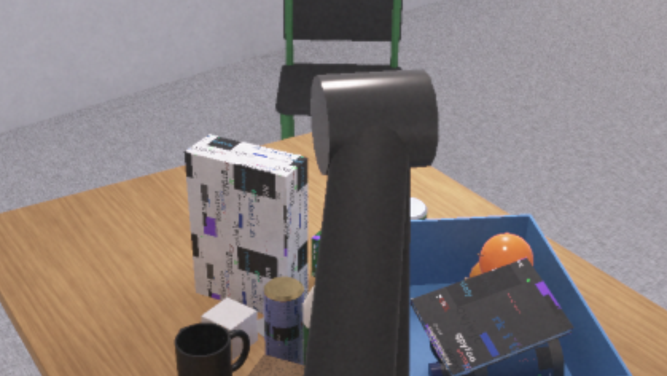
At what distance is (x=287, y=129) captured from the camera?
285.4 cm

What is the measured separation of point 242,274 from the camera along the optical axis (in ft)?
4.145

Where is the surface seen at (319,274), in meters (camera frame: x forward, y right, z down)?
(0.664, -0.011, 0.067)

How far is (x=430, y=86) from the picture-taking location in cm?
73.8

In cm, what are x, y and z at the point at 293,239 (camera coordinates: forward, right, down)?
(121.6, -5.6, 7.3)

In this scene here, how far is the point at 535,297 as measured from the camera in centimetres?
111.2

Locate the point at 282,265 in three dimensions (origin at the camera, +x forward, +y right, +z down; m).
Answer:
(1.220, -0.072, 0.110)

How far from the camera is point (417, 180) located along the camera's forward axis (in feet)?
5.448

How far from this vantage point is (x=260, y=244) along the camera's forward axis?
122.2 cm

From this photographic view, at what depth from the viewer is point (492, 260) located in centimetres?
117.2

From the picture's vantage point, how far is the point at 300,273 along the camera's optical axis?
4.144ft

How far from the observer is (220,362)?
106.6 cm
